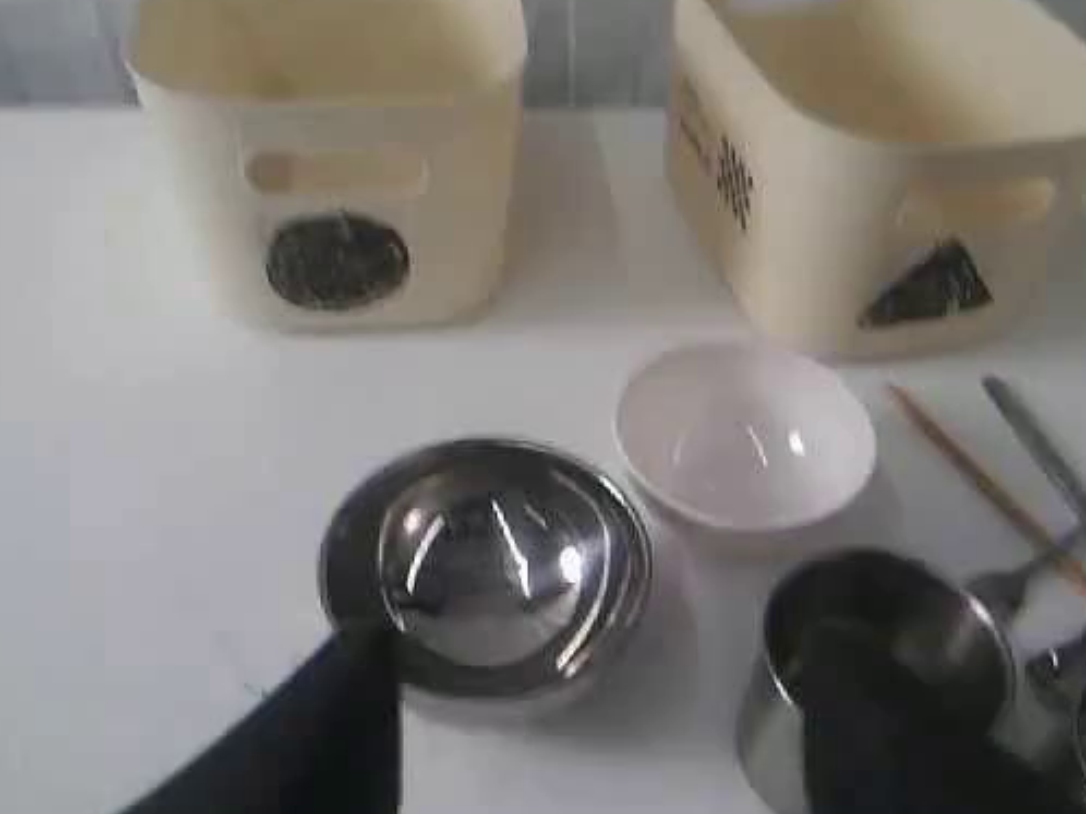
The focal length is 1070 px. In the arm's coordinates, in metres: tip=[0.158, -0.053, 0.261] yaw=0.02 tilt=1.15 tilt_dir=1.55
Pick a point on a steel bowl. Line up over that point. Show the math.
Steel bowl: pixel (502, 553)
Going straight down, the gripper lands: below the picture
Gap right in the picture ≈ -0.012 m
Gap up in the picture ≈ 0.197 m
Picture right, in the arm's axes = (cos(yaw), sin(yaw)) = (cos(0.02), sin(0.02)) = (1.000, 0.020)
Picture up, in the arm's axes = (-sin(yaw), cos(yaw)) = (-0.020, 1.000)
Move = gap right × picture right + gap up × picture up = -0.012 × (1.000, 0.020) + 0.197 × (-0.020, 1.000) = (-0.016, 0.197) m
New position = tip + move = (0.158, -0.053) + (-0.016, 0.197) = (0.142, 0.144) m
Length of the move = √((-0.016)² + 0.197²) = 0.198 m
Lined up before moving (within 0.02 m)? 0.198 ≥ 0.02, so no
